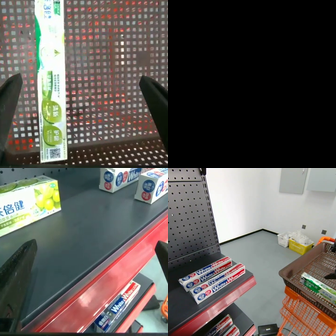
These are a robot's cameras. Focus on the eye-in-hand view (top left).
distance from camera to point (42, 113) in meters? I'd say 0.193 meters.
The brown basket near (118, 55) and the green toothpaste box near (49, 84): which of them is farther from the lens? It's the brown basket.
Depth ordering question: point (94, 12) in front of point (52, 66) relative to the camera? No.
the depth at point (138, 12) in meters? 0.266 meters from the camera.
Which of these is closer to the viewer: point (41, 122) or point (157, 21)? Point (41, 122) is closer to the camera.
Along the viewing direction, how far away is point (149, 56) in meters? I'd estimate 0.279 meters.
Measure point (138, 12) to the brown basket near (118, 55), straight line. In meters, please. 0.082 meters or so.
